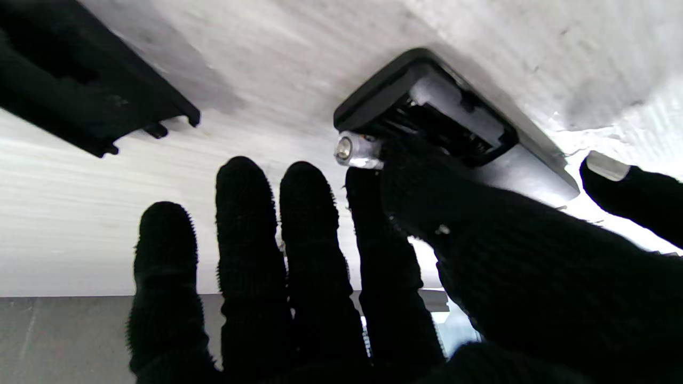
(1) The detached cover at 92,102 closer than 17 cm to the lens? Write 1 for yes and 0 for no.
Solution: 1
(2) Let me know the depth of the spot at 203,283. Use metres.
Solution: 0.340 m.
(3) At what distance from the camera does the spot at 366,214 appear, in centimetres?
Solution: The spot at 366,214 sits about 10.3 cm away.
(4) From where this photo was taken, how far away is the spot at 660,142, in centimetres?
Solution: 14.2 cm from the camera.
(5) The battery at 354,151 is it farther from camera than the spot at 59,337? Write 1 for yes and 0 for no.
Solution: 0
